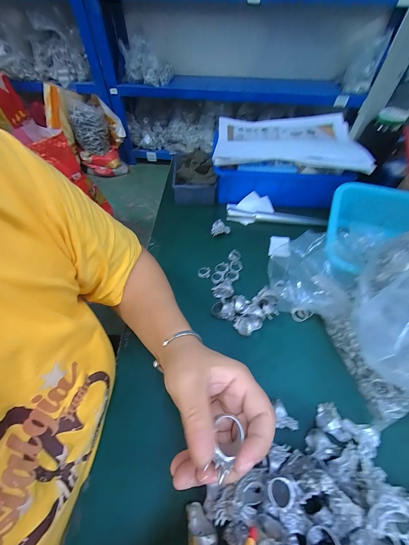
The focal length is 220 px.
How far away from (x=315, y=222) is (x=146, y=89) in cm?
239.0

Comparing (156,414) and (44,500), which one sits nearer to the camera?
(44,500)

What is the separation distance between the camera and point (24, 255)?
15.2 cm

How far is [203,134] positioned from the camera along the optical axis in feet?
6.62

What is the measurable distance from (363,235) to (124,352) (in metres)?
0.46

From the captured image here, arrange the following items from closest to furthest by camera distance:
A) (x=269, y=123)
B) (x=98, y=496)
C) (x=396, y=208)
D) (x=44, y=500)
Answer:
(x=44, y=500) → (x=98, y=496) → (x=396, y=208) → (x=269, y=123)

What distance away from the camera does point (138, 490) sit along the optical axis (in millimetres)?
236

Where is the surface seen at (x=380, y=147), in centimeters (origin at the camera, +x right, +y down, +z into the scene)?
(35.2, -25.1, 43.9)

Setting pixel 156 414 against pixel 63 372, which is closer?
pixel 63 372

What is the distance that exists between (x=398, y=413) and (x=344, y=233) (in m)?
0.28

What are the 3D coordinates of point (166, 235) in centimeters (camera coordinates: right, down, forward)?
(-8.1, -7.7, 46.1)

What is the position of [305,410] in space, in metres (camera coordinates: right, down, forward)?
(0.126, 0.174, 0.276)

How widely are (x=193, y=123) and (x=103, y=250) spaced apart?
2.25 m

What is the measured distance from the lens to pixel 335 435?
10.18 inches

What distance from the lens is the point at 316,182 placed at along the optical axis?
1.495ft

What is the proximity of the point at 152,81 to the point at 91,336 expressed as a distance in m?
2.54

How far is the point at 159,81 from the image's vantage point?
194.4 cm

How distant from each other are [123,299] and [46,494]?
0.18m

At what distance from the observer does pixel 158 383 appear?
29.9cm

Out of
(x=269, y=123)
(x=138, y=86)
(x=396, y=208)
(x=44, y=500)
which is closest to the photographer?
(x=44, y=500)

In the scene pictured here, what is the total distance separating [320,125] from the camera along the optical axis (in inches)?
20.23

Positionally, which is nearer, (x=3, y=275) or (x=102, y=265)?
(x=3, y=275)

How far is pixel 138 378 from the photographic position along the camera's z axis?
0.983 ft
